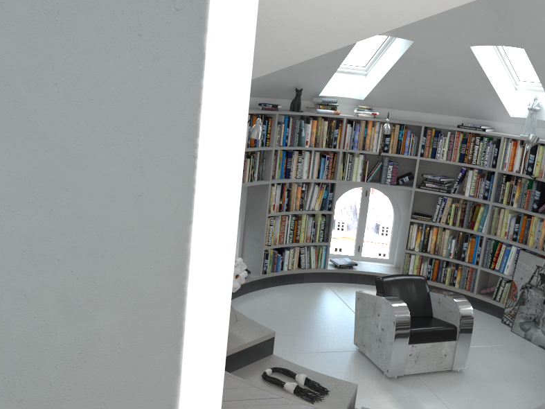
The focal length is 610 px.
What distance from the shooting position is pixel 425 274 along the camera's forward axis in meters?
7.50

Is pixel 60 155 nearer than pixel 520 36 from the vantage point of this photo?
Yes

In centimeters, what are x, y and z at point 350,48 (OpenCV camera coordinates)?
(79, -160, 627)

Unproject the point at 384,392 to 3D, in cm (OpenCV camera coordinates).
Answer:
(92, 155, 505)

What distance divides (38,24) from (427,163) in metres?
6.26

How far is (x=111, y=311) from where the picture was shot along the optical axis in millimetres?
2117

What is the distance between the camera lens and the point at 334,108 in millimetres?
7085

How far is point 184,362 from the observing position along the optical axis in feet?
7.34

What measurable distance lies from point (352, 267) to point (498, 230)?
1781 millimetres

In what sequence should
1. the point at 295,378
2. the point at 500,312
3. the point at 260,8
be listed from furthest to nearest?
1. the point at 500,312
2. the point at 295,378
3. the point at 260,8

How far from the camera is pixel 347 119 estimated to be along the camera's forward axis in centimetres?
748

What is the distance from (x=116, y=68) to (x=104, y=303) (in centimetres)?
79

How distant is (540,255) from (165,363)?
549cm

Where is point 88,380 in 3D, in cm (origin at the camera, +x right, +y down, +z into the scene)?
(-64, 61, 215)

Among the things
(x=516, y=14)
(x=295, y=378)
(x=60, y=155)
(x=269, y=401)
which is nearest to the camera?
(x=60, y=155)

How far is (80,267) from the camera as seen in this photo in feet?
6.74

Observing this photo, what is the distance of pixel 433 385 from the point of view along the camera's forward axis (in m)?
5.26

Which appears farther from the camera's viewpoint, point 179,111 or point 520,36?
point 520,36

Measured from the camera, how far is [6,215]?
1952 millimetres

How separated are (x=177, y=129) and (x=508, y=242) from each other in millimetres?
5664

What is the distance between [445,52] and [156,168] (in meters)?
4.98

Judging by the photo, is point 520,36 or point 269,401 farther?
point 520,36

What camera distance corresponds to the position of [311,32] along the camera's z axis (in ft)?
11.3
